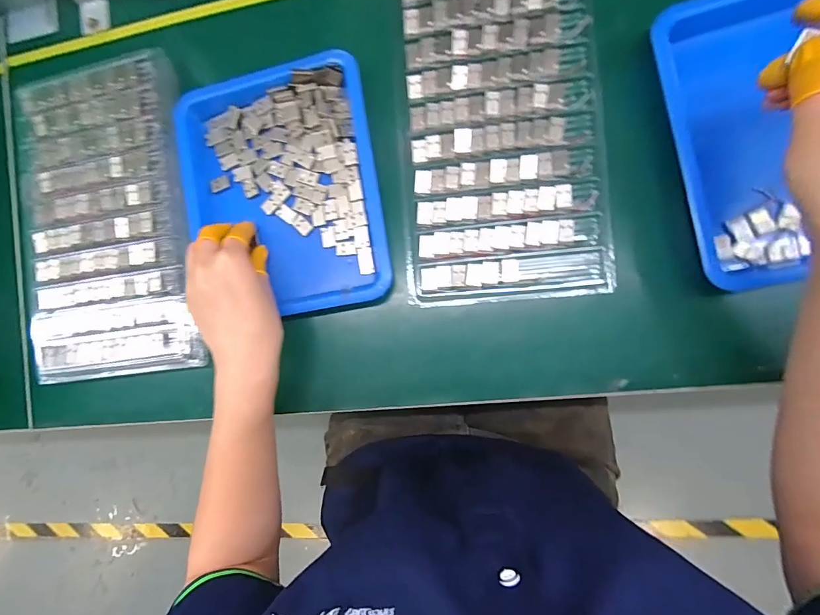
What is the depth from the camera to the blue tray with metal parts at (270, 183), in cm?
35.4
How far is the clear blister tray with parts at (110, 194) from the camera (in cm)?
38.6
